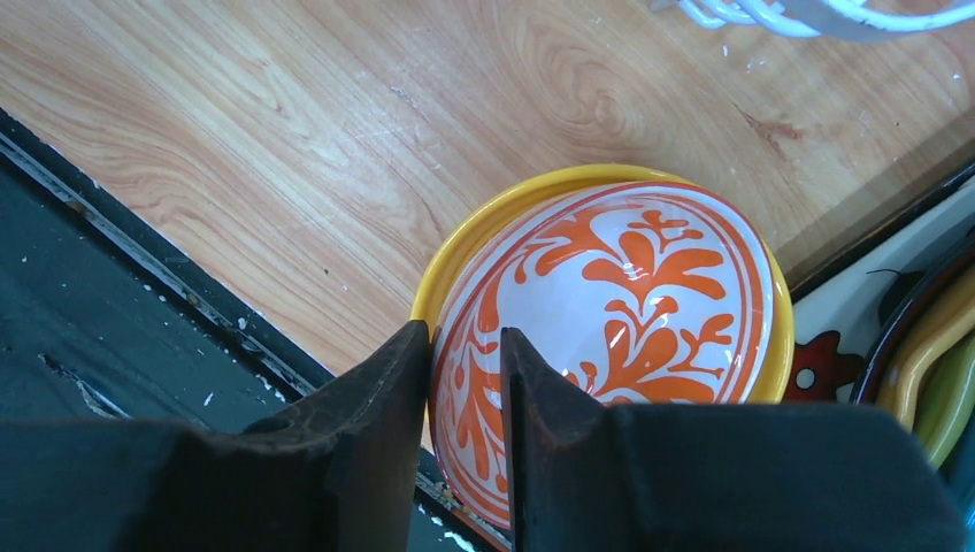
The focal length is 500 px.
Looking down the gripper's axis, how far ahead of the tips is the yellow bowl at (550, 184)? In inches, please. Measured along the approach axis, the fingertips are short of the yellow bowl at (550, 184) by 1.5 inches.
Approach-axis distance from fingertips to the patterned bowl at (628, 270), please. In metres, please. The gripper's remaining advance to be level with the patterned bowl at (628, 270) is 0.011 metres.
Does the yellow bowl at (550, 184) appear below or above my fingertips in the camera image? In the camera image, the yellow bowl at (550, 184) is above the fingertips.
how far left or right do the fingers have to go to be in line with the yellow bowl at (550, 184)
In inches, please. The lateral offset of the yellow bowl at (550, 184) from the gripper fingertips is 1.1 inches to the right.
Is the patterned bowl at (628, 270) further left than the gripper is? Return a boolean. false
